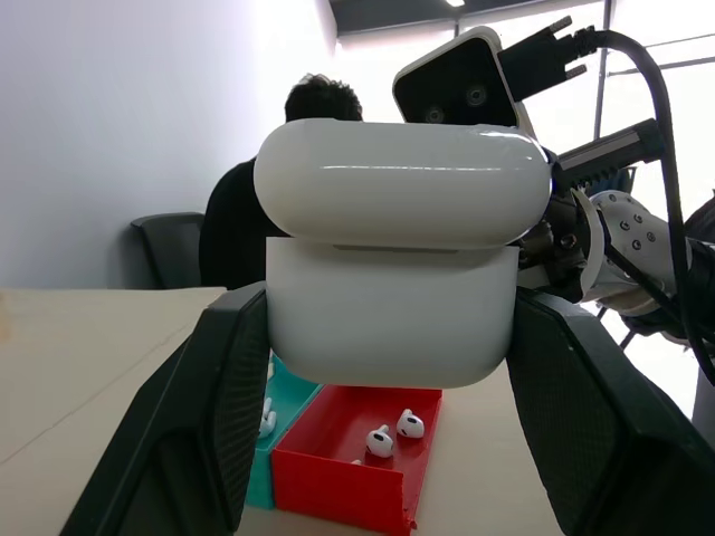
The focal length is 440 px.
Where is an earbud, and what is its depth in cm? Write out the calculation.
Position in the image: (410, 427)
Opposite edges: (399, 419), (424, 431)
Apparent size = √((424 − 399)² + (431 − 419)²) = 28 px
True size ≈ 1.9 cm
Depth = focal length × true size / apparent size = 440 × 1.9 / 28 = 29.9 cm
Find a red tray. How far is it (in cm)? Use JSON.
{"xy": [373, 496], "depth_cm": 22.3}
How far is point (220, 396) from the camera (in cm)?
6.4
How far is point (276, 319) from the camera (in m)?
0.09
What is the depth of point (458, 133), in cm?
7.7
